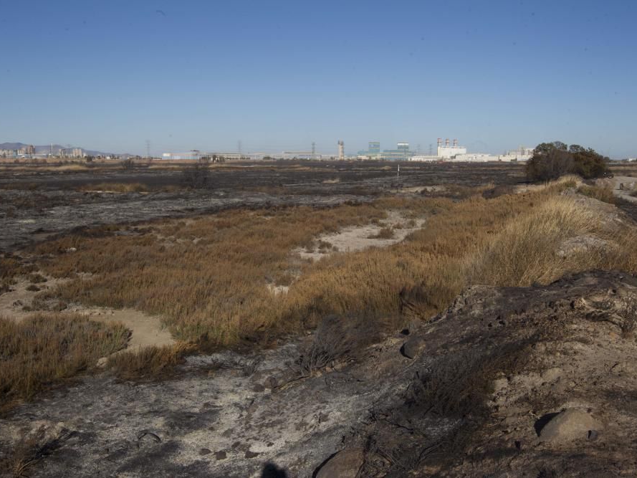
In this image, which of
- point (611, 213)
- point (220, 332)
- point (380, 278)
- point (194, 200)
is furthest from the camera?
point (194, 200)

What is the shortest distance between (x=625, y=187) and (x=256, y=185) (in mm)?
32516

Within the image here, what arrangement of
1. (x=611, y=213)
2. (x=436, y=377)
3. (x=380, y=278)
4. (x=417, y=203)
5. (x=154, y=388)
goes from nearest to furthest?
(x=436, y=377), (x=154, y=388), (x=380, y=278), (x=611, y=213), (x=417, y=203)

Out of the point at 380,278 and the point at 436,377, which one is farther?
the point at 380,278

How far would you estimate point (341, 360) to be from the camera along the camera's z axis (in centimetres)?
649

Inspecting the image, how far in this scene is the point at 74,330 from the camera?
26.5ft

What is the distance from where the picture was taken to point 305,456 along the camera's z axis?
445 cm

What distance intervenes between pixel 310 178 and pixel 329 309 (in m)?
67.6

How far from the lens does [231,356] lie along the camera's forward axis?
23.9 feet

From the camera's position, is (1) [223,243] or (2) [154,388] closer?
(2) [154,388]

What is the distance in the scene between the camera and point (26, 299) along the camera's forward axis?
11256 millimetres

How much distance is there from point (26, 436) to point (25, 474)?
0.67 metres

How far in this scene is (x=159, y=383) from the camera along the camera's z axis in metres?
6.35

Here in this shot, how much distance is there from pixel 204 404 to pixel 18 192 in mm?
44476

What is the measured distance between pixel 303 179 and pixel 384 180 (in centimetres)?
1108

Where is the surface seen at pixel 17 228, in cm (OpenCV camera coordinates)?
(-1268, -42, 2308)

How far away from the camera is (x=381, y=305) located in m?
8.36

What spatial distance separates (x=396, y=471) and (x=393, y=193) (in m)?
42.2

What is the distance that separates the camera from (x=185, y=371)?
6.74 meters

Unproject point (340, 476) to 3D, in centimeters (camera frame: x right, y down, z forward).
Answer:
(16, 171, 393)

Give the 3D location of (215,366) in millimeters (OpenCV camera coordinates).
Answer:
(-1305, 1614, 6900)

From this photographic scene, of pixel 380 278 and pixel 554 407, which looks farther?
pixel 380 278

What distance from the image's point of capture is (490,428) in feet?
12.9
